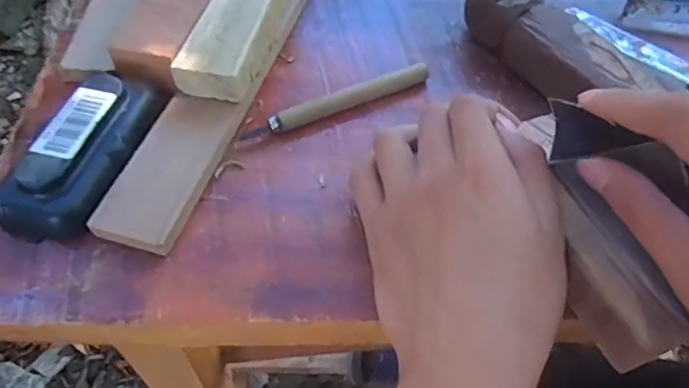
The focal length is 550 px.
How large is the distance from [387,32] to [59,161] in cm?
23.1

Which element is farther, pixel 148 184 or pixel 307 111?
pixel 307 111

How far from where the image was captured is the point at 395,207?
263 mm

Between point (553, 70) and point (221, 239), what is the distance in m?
0.218

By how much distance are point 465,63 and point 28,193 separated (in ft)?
0.905

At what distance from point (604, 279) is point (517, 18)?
181 mm

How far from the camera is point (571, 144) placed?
0.265m

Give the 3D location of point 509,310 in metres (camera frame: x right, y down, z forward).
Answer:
(0.067, 0.048, 0.224)

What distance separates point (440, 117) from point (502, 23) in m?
0.114

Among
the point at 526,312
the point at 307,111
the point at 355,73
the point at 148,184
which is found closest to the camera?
the point at 526,312

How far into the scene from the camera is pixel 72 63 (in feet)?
1.181

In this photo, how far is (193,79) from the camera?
326 millimetres

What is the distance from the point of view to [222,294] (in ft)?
0.885

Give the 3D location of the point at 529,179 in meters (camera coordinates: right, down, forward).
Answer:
(0.084, -0.007, 0.249)

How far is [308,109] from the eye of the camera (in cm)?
33.2

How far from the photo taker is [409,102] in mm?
350

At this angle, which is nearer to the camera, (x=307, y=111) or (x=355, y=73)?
(x=307, y=111)

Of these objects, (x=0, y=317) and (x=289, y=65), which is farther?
(x=289, y=65)

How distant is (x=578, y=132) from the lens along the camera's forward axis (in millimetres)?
262

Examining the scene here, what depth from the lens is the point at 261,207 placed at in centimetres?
30.1

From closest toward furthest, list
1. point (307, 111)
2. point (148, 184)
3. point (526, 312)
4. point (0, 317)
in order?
point (526, 312)
point (0, 317)
point (148, 184)
point (307, 111)

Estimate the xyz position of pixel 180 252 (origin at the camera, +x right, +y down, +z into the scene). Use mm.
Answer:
(-84, 30, 285)
